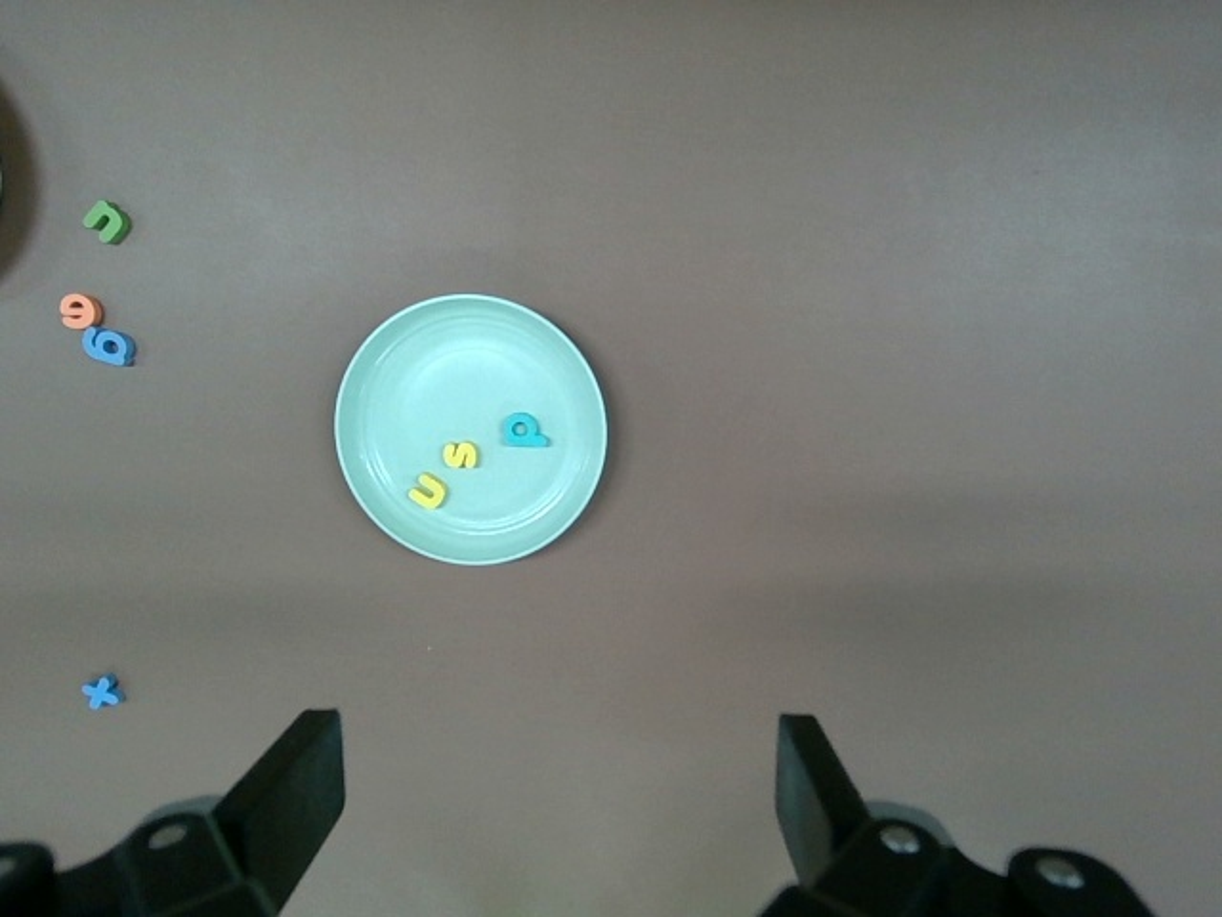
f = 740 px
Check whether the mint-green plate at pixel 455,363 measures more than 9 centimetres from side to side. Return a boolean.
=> true
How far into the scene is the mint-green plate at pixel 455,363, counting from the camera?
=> Estimated at 54.9 centimetres.
